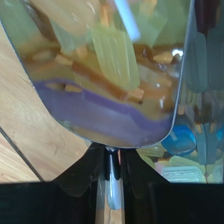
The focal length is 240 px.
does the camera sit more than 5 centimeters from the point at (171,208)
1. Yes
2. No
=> 2
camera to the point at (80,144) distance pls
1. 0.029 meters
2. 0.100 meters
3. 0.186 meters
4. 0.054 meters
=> 3
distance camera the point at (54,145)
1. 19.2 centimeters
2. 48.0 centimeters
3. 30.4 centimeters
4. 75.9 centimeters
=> 1
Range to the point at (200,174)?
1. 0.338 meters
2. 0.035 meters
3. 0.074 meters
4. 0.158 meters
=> 4
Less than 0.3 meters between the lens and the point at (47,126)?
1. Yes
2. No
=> 1
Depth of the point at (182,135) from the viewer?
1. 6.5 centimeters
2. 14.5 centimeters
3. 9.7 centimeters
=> 2
